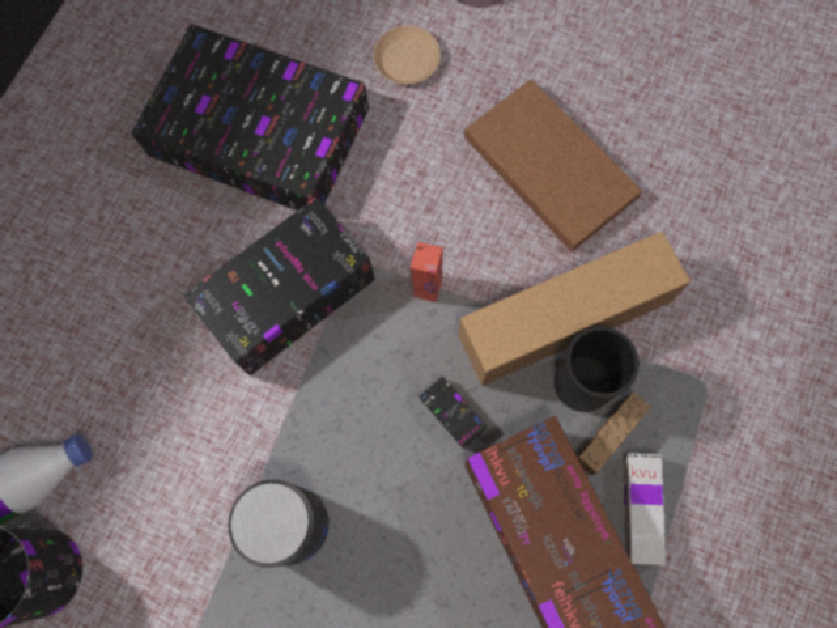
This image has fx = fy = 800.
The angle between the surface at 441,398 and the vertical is 90 degrees.
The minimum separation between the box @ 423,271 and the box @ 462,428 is 8 centimetres.
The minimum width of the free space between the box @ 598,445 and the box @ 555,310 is 7 centimetres.
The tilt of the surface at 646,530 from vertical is 90 degrees.
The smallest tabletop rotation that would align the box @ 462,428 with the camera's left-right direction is 49 degrees.
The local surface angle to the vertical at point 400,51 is 90 degrees.
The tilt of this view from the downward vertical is 16 degrees.
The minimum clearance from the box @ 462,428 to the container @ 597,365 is 8 centimetres.
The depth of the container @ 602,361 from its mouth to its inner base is 10 centimetres.
